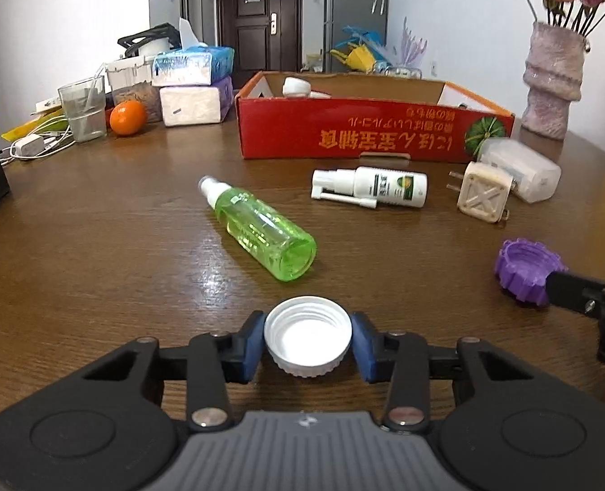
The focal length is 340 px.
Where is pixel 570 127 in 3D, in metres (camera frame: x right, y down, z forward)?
(0.788, -0.344, 0.711)

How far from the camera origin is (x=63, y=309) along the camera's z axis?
0.185 meters

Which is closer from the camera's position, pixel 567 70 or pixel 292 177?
pixel 292 177

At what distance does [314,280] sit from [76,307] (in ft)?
0.535

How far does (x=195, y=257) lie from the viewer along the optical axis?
231 mm

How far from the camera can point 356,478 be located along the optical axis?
0.145ft

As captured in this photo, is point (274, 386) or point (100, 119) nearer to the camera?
point (274, 386)

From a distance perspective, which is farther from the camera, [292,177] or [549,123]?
[549,123]

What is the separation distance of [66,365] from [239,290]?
12.0cm

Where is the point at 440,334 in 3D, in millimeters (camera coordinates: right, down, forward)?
(78, 51, 175)

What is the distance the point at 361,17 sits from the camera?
99.30 inches

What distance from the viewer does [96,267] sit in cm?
22.1

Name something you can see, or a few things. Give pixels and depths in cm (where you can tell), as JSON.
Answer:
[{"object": "white cap", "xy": [307, 341], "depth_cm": 15.0}, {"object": "clear drinking glass", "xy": [83, 109]}, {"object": "orange fruit", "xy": [128, 117], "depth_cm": 46.2}, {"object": "round dark-brown wooden table", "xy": [86, 224], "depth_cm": 26.9}]

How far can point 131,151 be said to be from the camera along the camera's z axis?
0.417 m

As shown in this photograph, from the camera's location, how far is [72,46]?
206.2 centimetres

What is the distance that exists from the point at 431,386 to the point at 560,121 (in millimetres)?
685

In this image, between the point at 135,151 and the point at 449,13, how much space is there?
5.911ft

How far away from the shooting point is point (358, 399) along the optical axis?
0.478 ft
